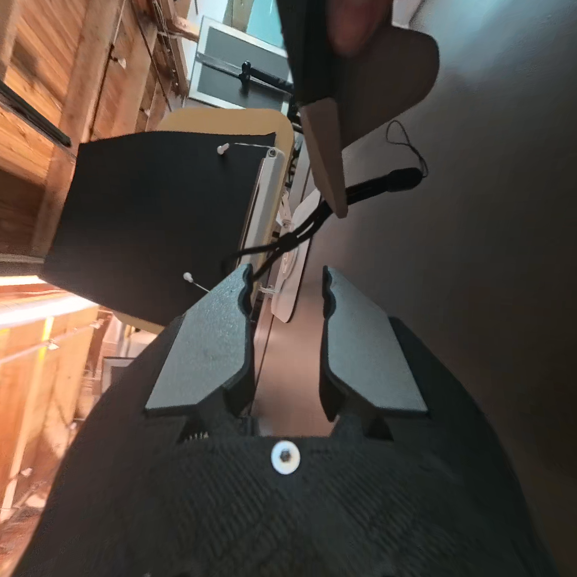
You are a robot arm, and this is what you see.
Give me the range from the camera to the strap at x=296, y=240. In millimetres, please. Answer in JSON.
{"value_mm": 162}
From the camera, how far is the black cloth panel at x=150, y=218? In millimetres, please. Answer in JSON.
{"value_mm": 371}
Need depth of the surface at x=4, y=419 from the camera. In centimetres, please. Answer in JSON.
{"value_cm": 331.2}
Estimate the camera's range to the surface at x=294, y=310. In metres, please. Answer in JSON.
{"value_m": 0.371}
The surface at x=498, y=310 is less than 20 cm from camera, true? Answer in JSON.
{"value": true}
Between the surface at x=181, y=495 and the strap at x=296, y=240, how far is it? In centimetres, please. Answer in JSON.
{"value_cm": 13.9}
